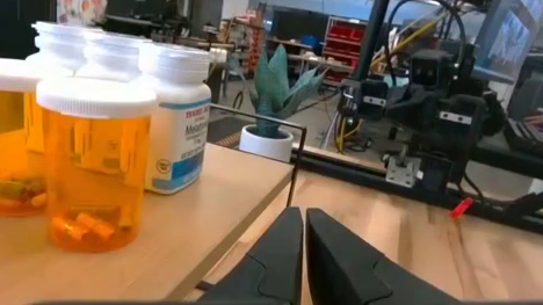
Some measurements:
closer one (the spot at pixel [88, 264], the spot at pixel [464, 152]): The spot at pixel [88, 264].
the spot at pixel [60, 261] depth: 14.6 centimeters.
the spot at pixel [237, 174] to the spot at pixel [12, 196] depth separation: 9.7 centimeters.
the spot at pixel [441, 57] z distance from camera: 56.3 centimeters.
3D distance between the spot at pixel [12, 196] and the spot at pixel [88, 264]: 5.9 centimeters.
the spot at pixel [187, 72] depth estimate: 20.4 centimeters.
